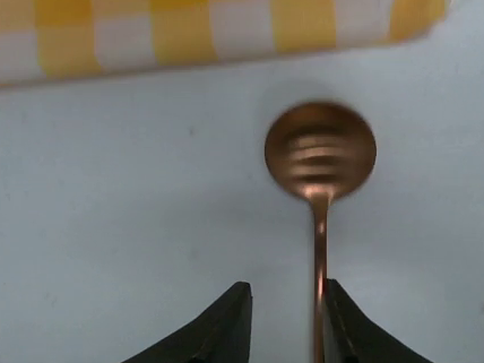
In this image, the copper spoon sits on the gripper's right.
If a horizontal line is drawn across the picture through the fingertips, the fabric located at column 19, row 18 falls above it.
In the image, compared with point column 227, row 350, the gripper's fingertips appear higher.
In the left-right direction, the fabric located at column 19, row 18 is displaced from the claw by 11.8 centimetres to the left.
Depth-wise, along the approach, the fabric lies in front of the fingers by 11.5 centimetres.
